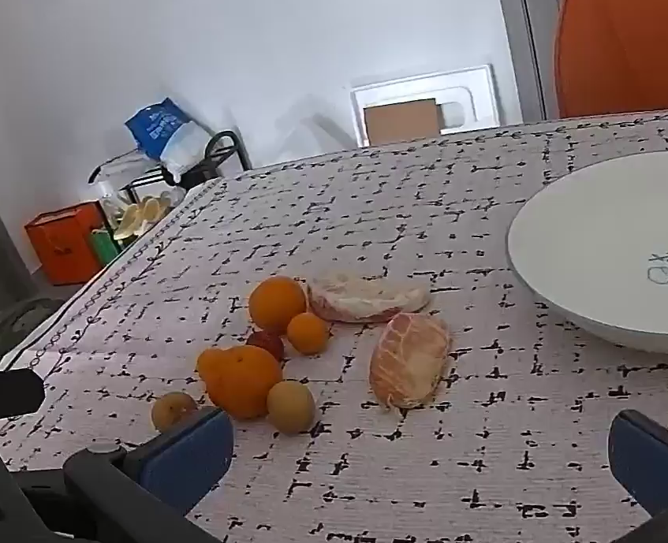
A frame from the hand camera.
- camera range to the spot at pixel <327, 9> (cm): 176.8
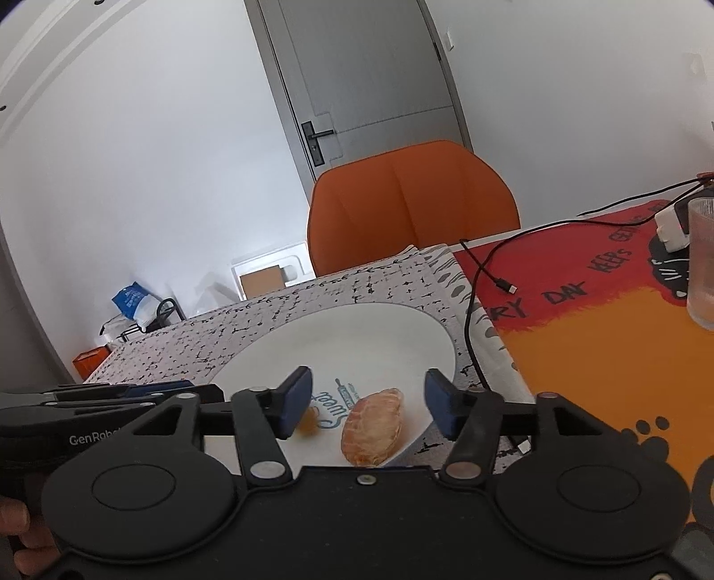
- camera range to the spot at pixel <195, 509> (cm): 4.1
